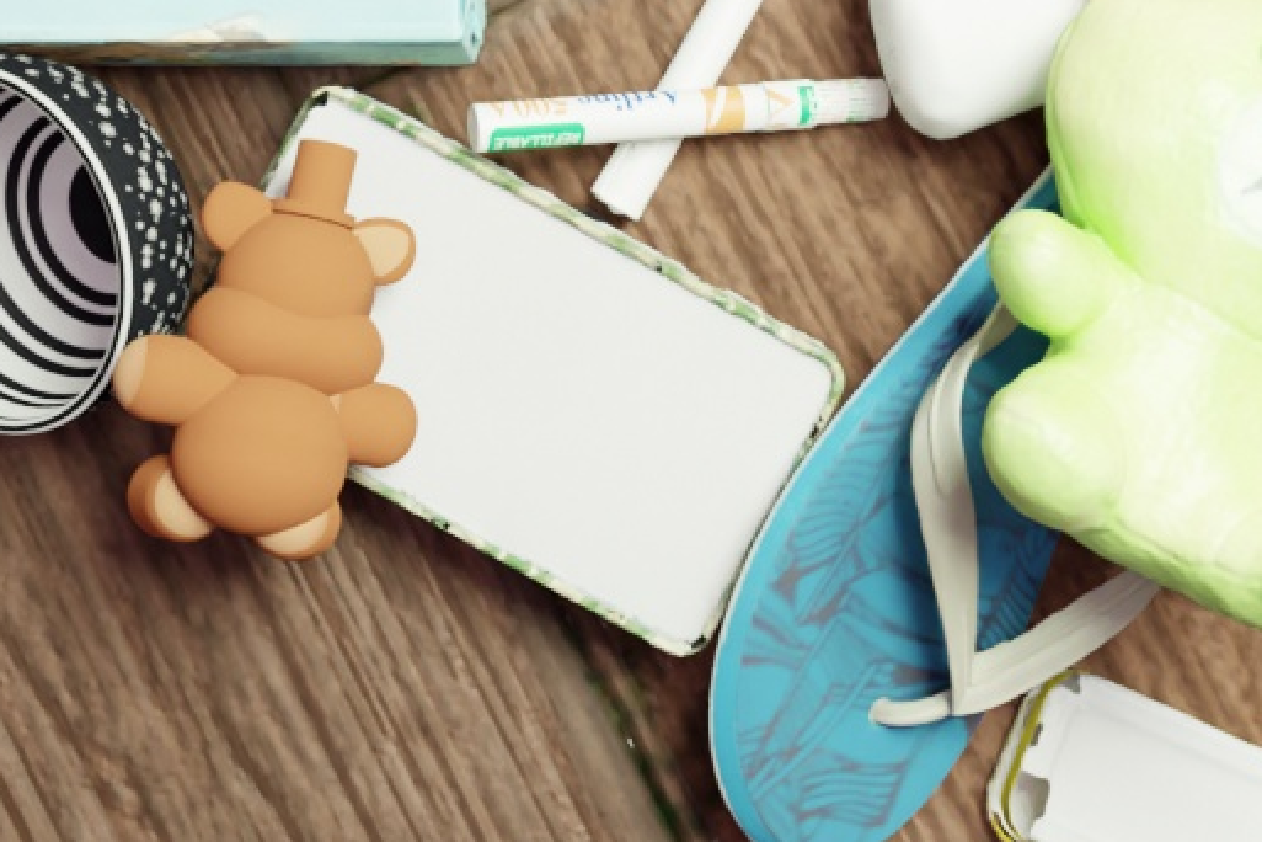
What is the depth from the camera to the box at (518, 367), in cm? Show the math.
Edges: (261, 182), (792, 473)
Real size across the line of sight ≈ 20.2 cm
Size in the image = sqrt((792 - 261)^2 + (473 - 182)^2) = 606 px
Focal length ≈ 2260 px
Distance = focal length * real size / size in the image = 2260 * 20.2 / 606 = 75.3 cm
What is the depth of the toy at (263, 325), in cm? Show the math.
Edges: (306, 140), (306, 561)
Real size across the line of sight ≈ 13.1 cm
Size in the image = 561 - 140 = 421 px
Distance = focal length * real size / size in the image = 2260 * 13.1 / 421 = 70.3 cm
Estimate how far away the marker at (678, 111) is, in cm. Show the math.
Edges: (466, 129), (890, 97)
Real size across the line of sight ≈ 14.3 cm
Size in the image = sqrt((890 - 466)^2 + (129 - 97)^2) = 425 px
Distance = focal length * real size / size in the image = 2260 * 14.3 / 425 = 76.0 cm
